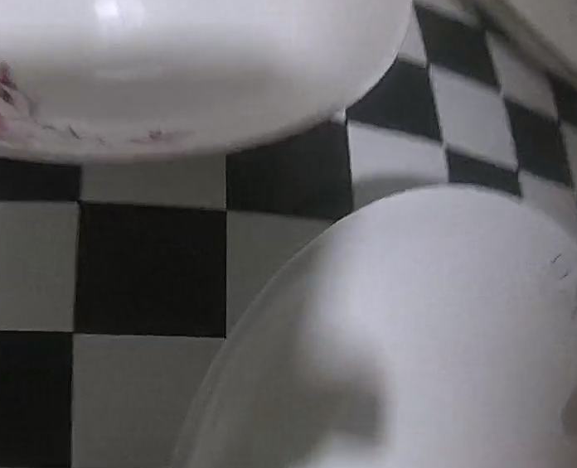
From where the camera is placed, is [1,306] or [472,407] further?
[472,407]

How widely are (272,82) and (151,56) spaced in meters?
0.037

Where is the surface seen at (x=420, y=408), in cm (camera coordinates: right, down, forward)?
(4.1, 4.8, 13.9)

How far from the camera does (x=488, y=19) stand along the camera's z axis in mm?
219

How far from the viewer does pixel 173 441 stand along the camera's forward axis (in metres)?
0.117

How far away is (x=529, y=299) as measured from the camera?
152 millimetres

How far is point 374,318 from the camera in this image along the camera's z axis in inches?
5.19

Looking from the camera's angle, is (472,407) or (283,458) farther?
(472,407)

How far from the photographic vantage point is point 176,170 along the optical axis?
0.138 m

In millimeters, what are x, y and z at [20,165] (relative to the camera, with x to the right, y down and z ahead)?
(-70, -22, 122)

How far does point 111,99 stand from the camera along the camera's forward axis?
13.4 cm

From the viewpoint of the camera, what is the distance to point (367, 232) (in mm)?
124

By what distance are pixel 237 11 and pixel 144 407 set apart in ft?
0.420

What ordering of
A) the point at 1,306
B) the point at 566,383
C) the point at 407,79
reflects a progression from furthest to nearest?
the point at 407,79 → the point at 566,383 → the point at 1,306

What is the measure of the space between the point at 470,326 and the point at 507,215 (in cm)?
3.6

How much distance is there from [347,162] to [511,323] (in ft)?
0.238

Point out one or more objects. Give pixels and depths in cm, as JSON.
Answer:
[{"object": "checkered table", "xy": [11, 295], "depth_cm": 11.2}]

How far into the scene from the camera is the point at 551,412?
155 millimetres
